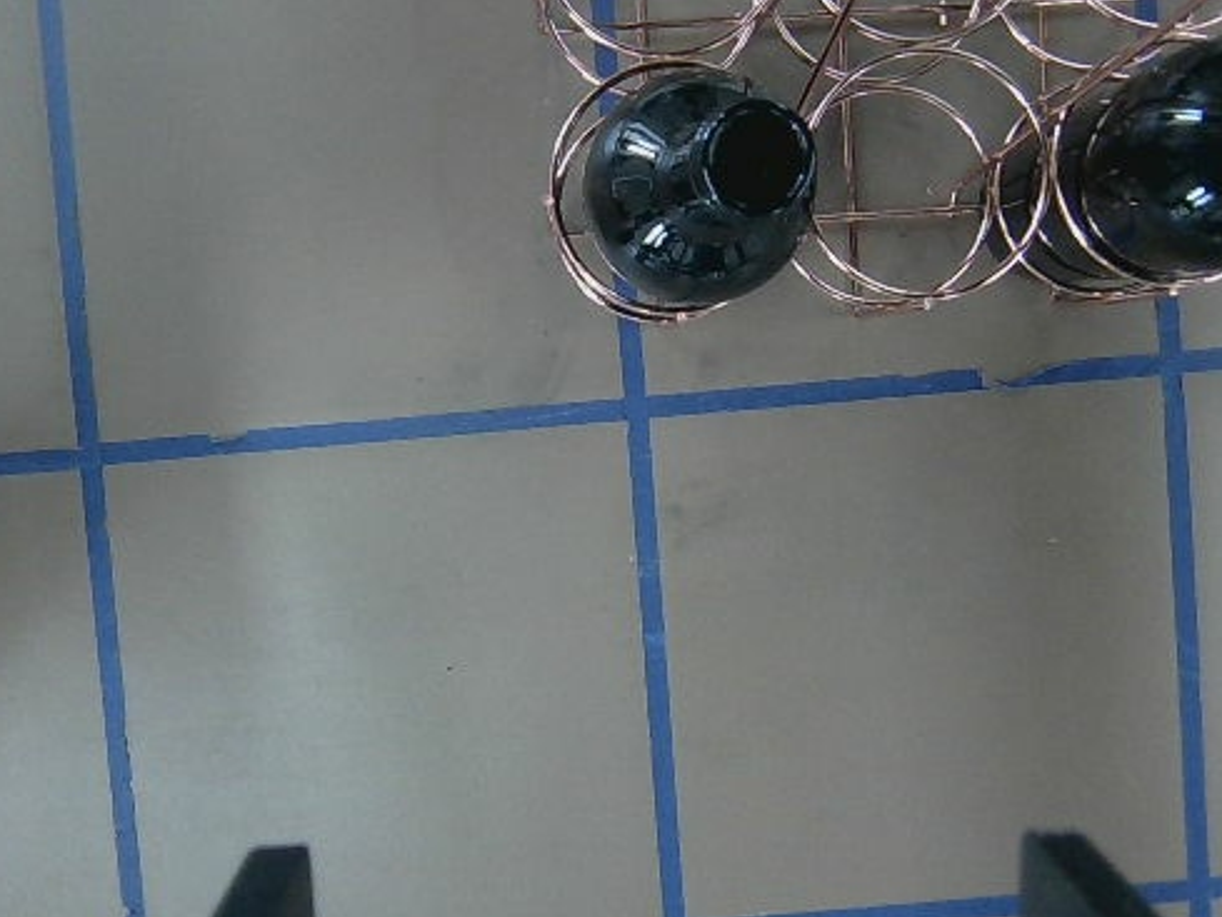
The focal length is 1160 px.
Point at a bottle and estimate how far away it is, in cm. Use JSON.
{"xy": [703, 163], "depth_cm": 26.0}
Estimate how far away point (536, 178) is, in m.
0.51
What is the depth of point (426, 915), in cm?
52.9
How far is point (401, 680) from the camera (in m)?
0.52
